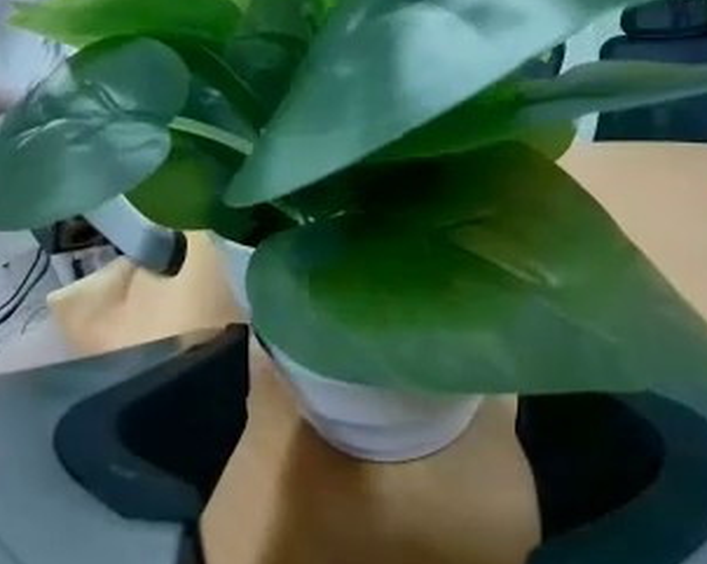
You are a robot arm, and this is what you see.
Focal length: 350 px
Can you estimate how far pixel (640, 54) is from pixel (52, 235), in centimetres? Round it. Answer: I'd say 144 cm.
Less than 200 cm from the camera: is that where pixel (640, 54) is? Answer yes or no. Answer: yes
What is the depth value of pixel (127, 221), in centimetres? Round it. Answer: Maybe 15 cm.
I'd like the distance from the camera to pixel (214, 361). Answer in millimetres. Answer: It's 85 mm away.
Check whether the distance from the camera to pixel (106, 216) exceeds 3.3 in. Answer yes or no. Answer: yes
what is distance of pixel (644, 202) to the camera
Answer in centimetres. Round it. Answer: Close to 29 cm.
